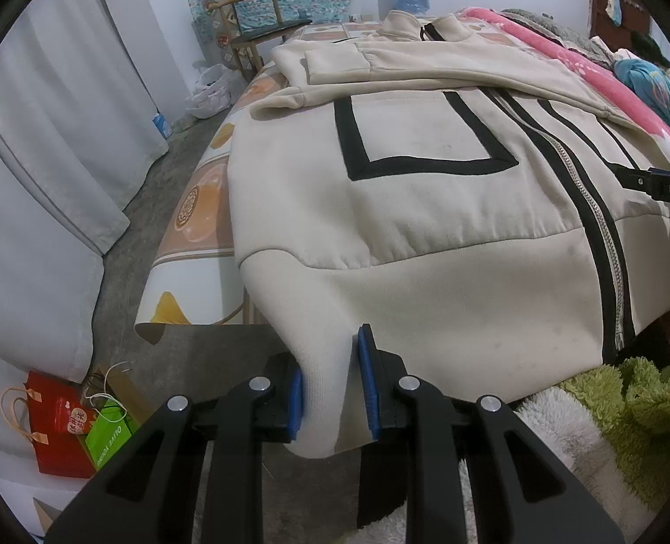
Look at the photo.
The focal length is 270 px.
Operator: At what distance from the camera does the spot at pixel (215, 248) appear, in mm? Just the number.
Robot: 158
Operator: Taking 70 millimeters as the threshold, is the spot at pixel (313, 340) beyond it from the camera?
Robot: yes
Operator: Which of the spot at pixel (340, 254) and the spot at pixel (288, 415) is at the greater distance from the camera?
Robot: spot at pixel (340, 254)
Operator: Where along the depth axis is the spot at pixel (508, 138), counting from the camera, in mm? Just the number.
Robot: 151
Operator: camera distance: the spot at pixel (394, 407) less than the spot at pixel (432, 80)?
Robot: yes
